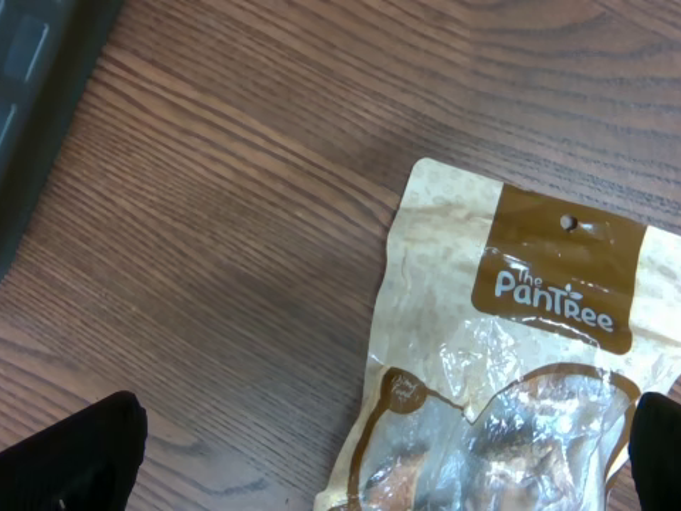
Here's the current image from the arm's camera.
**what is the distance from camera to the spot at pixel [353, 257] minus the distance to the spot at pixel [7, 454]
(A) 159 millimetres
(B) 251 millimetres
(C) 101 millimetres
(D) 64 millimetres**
A

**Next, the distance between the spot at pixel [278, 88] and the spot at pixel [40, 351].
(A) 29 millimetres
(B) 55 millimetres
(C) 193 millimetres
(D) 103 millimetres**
C

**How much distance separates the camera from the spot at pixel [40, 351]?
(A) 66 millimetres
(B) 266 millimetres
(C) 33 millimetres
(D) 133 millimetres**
B

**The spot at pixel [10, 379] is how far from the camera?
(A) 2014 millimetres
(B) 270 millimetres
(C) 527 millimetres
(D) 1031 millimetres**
B

